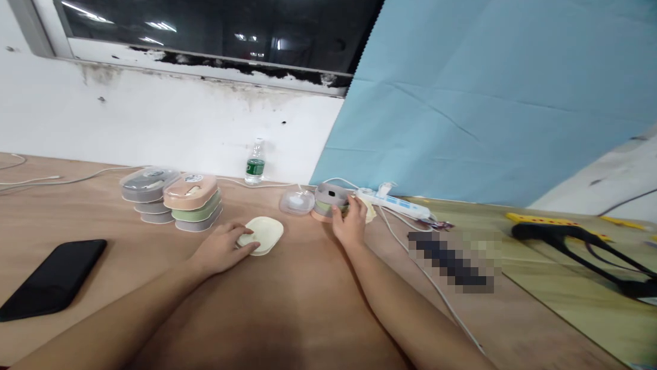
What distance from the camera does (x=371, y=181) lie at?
0.849 meters

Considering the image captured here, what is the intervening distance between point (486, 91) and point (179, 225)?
972 millimetres

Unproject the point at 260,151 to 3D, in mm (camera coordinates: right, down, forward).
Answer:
(-224, -149, 605)

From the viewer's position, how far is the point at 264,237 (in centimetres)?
43.3

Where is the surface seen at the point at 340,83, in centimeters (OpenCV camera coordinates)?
(3.5, -40.2, 58.6)

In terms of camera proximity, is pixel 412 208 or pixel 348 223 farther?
pixel 412 208

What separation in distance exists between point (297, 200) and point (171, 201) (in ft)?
1.164

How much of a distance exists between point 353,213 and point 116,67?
835 mm

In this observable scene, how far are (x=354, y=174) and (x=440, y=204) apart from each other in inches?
15.47

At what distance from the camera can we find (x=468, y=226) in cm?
79.7

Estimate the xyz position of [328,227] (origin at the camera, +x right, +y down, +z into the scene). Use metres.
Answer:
(-0.006, 0.155, 0.561)

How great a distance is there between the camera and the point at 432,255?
0.611 meters

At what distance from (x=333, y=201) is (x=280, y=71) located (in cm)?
51.6

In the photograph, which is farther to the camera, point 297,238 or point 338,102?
point 338,102

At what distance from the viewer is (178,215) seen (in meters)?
0.361

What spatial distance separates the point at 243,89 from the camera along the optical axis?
18.87 inches

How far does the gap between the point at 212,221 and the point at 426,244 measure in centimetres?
56.6

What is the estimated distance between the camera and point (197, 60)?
0.426 m

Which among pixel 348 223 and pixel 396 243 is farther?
pixel 396 243

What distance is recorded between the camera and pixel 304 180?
2.491ft

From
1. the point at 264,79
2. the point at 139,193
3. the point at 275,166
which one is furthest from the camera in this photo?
the point at 275,166

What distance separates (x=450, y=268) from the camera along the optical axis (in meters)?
0.594

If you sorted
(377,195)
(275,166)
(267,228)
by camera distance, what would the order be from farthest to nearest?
(377,195)
(275,166)
(267,228)
